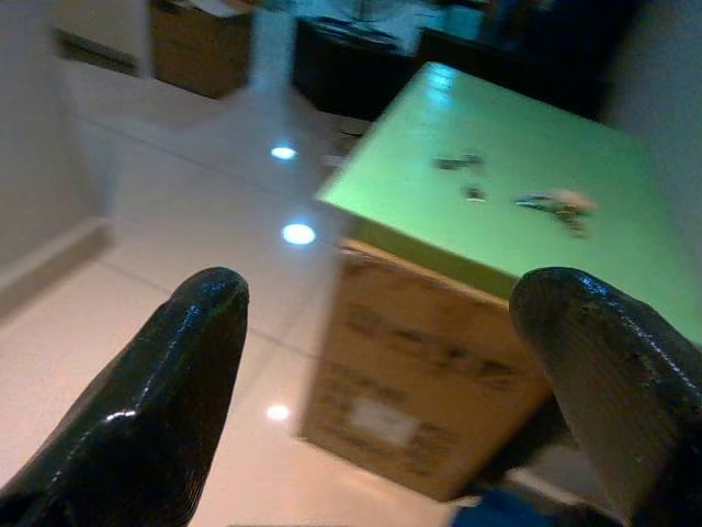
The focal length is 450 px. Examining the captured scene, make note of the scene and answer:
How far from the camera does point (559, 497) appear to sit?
795 mm

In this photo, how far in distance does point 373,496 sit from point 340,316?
1.408 ft

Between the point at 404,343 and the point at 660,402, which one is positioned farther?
the point at 404,343

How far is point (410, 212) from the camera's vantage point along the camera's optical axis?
52.4 cm

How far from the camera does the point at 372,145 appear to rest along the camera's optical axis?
0.620m

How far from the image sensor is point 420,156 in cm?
62.5

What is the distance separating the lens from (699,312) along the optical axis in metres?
0.487

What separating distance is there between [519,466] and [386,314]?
1.535 ft

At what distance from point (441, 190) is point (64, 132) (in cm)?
79.1

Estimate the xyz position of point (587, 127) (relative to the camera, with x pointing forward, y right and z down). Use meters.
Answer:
(0.871, 0.470, -0.266)

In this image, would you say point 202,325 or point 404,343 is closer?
point 202,325

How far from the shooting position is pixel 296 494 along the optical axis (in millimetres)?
787

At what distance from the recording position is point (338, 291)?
21.84 inches

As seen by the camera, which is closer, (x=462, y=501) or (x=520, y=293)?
(x=520, y=293)

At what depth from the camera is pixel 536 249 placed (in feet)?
1.691

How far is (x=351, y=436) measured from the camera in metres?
0.780

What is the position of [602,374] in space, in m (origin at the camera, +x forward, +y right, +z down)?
(0.073, 0.042, 0.019)

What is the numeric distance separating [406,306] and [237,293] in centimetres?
45.2

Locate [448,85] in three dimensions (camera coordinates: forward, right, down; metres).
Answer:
(0.870, 0.194, -0.349)

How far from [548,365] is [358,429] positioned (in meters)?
0.723

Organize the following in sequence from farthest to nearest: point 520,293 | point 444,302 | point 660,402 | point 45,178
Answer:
point 45,178
point 444,302
point 520,293
point 660,402

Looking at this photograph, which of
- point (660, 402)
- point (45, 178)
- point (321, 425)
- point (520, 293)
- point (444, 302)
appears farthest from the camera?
point (45, 178)
